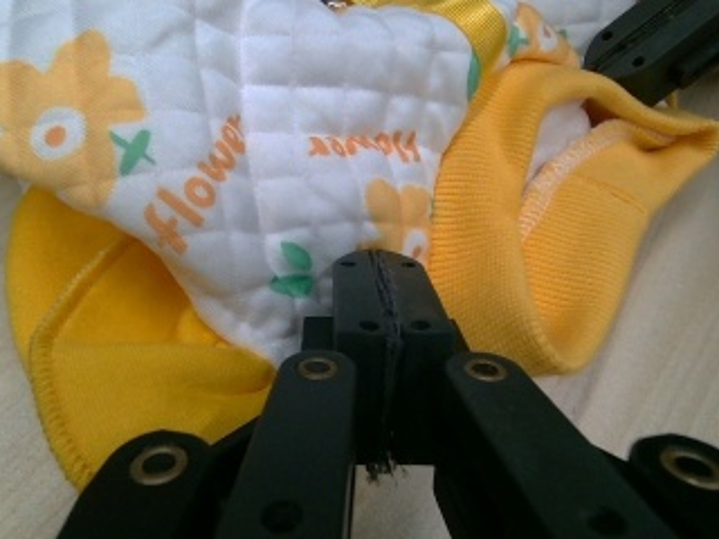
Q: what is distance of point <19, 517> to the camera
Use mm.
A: 89 mm
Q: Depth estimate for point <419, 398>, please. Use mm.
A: 78 mm
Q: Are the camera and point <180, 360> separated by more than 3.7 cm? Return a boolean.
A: True
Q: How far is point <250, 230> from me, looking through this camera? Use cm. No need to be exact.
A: 9 cm
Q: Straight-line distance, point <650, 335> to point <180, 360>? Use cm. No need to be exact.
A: 12 cm
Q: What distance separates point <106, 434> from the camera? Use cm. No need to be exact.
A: 8 cm
